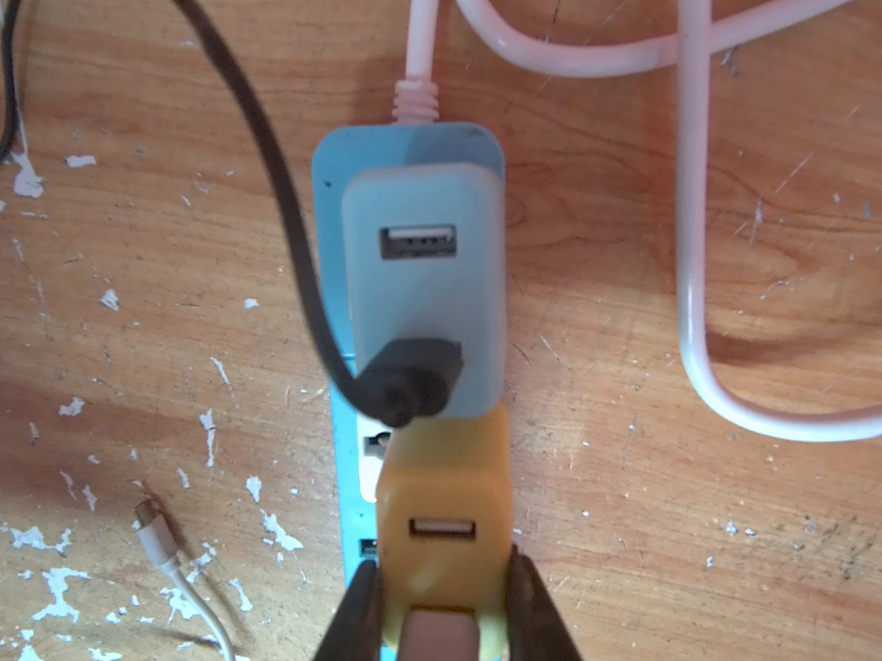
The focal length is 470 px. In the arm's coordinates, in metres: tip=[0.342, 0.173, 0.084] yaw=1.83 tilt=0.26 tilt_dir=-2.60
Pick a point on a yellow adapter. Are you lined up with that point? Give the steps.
Yellow adapter: pixel (444, 486)
Spot straight below the gripper: (449, 584)
Offset right in the picture ~ -0.001 m
Offset up in the picture ~ 0.025 m
Picture right, in the arm's axes = (cos(yaw), sin(yaw)) = (cos(1.83), sin(1.83)) = (-0.256, 0.967)
Picture up, in the arm's axes = (-sin(yaw), cos(yaw)) = (-0.967, -0.256)
Move = offset right * picture right + offset up * picture up = -0.001 * (-0.256, 0.967) + 0.025 * (-0.967, -0.256) = (-0.024, -0.007) m
Goal = tip + move = (0.342, 0.173) + (-0.024, -0.007) = (0.318, 0.166) m
Distance to move = sqrt((-0.024)**2 + (-0.007)**2) = 0.025 m
Lined up (within 0.02 m)? 0.025 >= 0.02, so no
